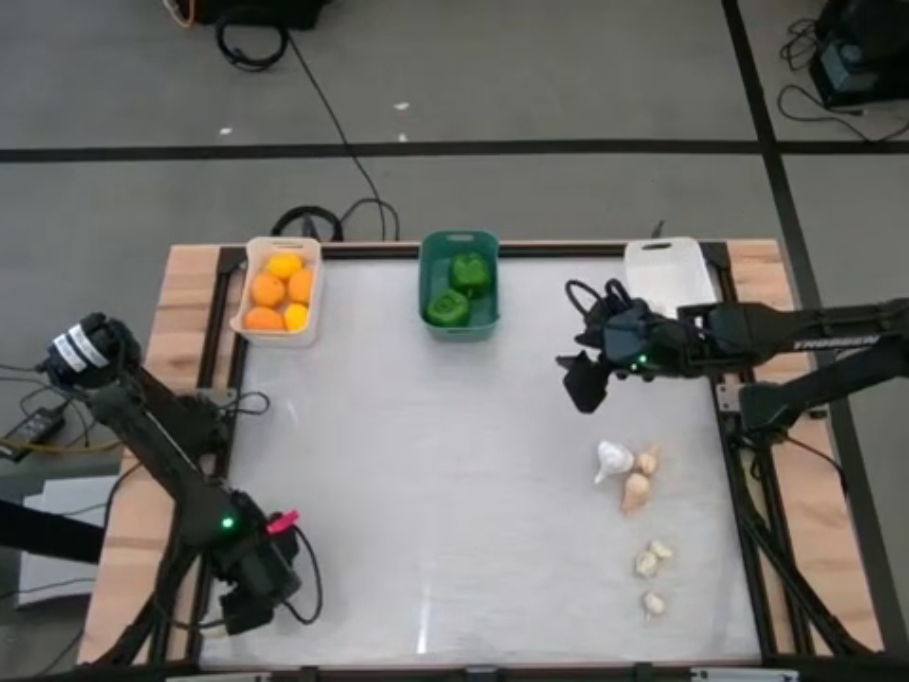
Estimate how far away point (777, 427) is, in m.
0.91
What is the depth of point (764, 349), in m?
0.66
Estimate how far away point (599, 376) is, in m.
0.78
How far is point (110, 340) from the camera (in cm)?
68.4
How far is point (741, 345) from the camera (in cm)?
66.2
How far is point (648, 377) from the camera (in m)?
0.77
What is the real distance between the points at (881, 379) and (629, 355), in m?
0.37
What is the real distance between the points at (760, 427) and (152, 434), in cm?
82.7
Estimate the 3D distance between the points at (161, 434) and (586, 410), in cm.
50.7
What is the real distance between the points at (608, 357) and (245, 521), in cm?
49.6
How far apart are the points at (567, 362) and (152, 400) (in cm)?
56.4
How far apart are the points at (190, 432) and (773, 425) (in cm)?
86.5
